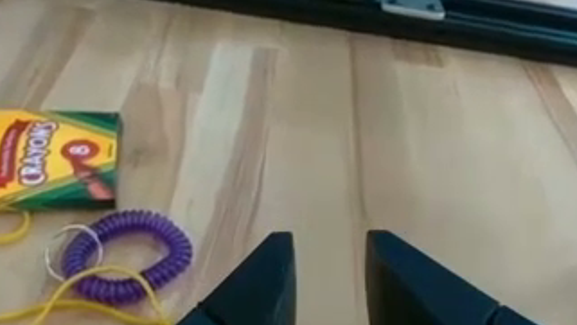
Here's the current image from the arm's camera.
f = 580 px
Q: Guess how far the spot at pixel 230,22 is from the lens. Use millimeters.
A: Roughly 439 millimeters.
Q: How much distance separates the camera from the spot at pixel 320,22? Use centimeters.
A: 45.0 centimeters, roughly.
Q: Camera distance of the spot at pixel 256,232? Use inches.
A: About 11.2 inches.
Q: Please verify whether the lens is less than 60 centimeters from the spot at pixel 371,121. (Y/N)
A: Y
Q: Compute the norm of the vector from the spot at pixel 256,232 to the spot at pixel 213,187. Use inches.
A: About 1.5 inches.
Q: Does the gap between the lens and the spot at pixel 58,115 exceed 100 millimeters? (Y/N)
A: Y
